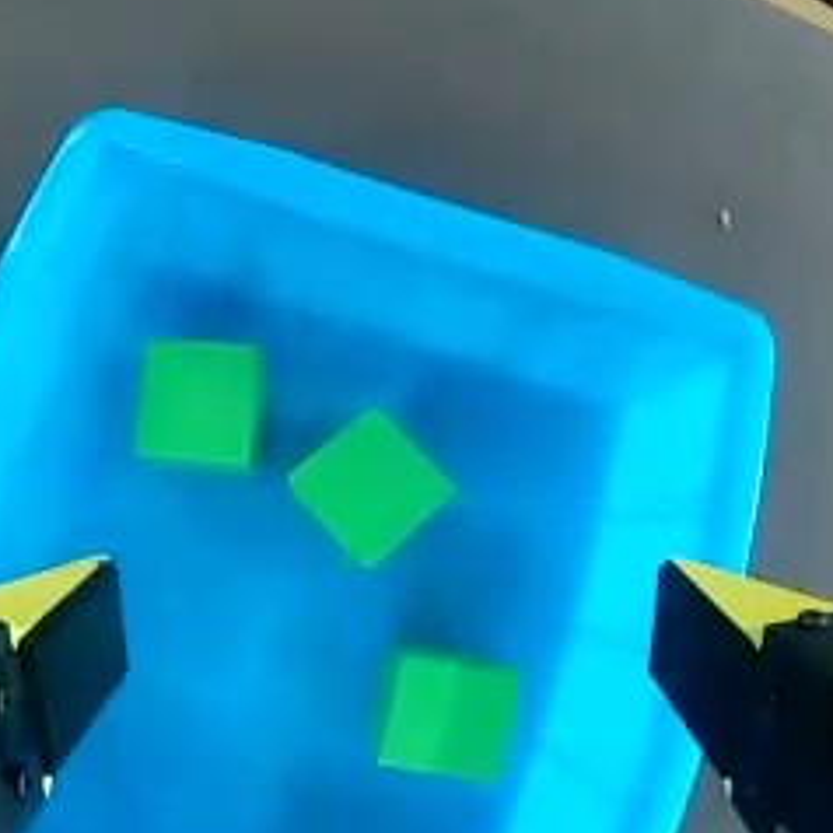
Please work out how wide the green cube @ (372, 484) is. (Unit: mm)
28 mm.
